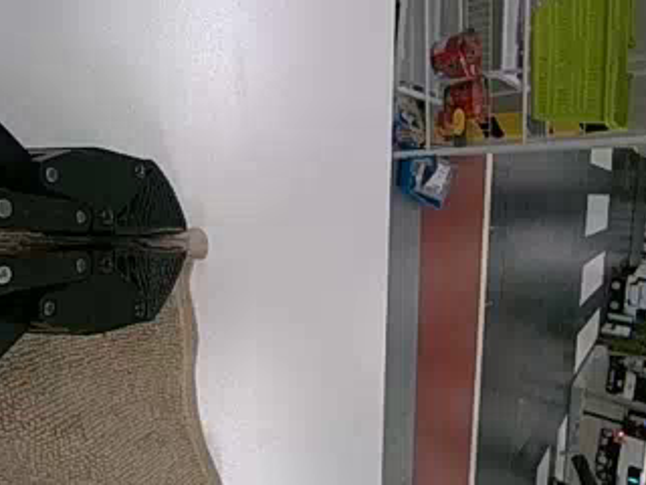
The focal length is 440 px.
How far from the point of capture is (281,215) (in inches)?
10.39

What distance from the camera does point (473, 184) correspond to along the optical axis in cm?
264.7

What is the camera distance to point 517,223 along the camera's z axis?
332.7cm

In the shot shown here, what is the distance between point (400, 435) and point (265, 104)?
233.3 cm

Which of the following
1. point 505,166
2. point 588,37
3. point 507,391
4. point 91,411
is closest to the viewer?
point 91,411

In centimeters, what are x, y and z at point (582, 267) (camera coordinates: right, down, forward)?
(336.0, 32.6, 557.9)

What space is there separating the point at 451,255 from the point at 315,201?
2.347 meters

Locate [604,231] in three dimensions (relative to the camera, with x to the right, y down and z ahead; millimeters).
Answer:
(4489, -178, 6851)

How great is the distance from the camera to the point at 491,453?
10.862 feet

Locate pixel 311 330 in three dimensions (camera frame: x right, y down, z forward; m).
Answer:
(-0.007, 0.059, 0.293)

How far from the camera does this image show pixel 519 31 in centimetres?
150.4

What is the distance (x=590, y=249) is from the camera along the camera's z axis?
5.911 meters

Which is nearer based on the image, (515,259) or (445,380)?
(445,380)

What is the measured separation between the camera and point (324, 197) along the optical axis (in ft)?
0.954

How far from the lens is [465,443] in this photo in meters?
2.916

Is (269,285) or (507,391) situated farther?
(507,391)

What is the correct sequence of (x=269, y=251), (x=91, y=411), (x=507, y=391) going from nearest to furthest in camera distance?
(x=91, y=411)
(x=269, y=251)
(x=507, y=391)

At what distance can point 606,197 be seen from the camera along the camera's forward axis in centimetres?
671.9

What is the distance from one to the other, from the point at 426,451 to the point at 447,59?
218.4 centimetres

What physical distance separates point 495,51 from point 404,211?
0.777m

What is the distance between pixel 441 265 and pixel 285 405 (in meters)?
2.238

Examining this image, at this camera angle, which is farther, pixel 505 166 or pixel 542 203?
pixel 542 203

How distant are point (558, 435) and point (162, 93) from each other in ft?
20.321
